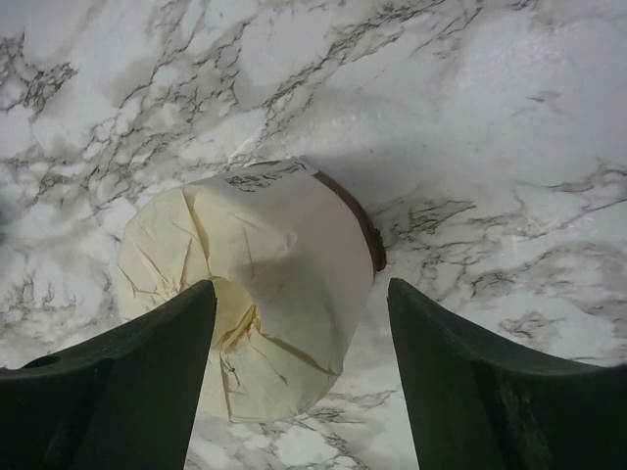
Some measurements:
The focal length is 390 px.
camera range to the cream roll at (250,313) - 180 mm.
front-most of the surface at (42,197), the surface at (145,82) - The surface at (145,82).
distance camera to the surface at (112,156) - 306 mm.
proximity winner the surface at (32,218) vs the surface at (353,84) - The surface at (353,84).
